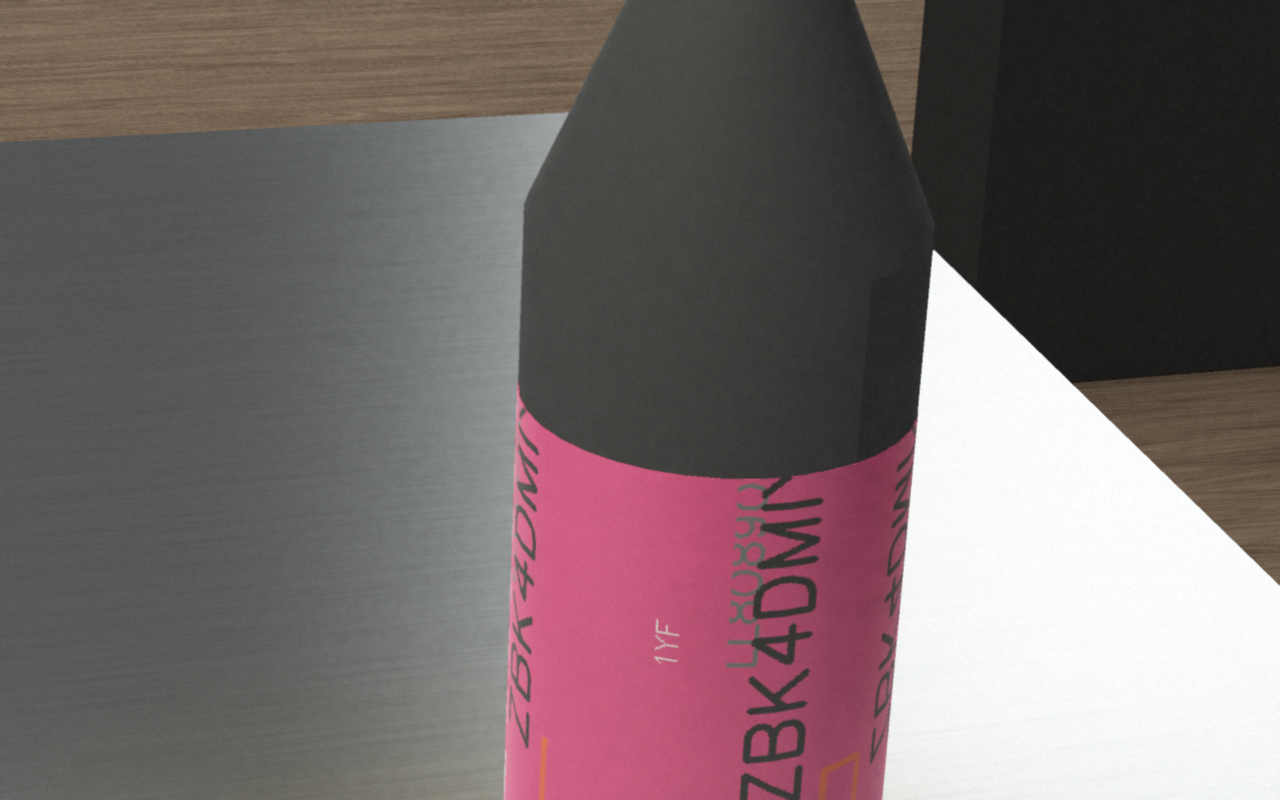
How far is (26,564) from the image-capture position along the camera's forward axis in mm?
812

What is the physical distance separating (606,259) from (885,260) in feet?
0.162

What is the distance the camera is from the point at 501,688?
2.503 ft

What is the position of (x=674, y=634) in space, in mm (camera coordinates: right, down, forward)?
(6, 43, 548)

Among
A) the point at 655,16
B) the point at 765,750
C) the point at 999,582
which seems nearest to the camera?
the point at 655,16

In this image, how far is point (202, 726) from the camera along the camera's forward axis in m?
0.739

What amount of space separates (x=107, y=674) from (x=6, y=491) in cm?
11.1

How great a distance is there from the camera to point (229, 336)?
0.960 meters

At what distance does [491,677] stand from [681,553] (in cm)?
23.5

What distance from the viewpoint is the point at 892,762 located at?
739mm

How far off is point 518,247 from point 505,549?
23.0cm

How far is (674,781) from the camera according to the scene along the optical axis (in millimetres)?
560

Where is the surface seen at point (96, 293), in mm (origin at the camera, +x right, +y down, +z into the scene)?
(-179, -35, 988)

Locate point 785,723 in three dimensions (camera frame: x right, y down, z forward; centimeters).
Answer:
(2.7, 6.0, 55.8)

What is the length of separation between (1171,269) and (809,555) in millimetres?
2265

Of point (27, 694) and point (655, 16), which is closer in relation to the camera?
point (655, 16)

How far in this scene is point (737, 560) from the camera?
541mm

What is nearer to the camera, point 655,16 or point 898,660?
point 655,16

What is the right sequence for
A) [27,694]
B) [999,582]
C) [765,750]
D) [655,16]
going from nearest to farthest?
1. [655,16]
2. [765,750]
3. [27,694]
4. [999,582]

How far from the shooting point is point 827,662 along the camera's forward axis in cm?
55.8

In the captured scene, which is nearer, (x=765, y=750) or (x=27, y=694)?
(x=765, y=750)

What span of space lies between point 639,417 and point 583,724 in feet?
0.218

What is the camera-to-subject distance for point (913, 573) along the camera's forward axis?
832mm
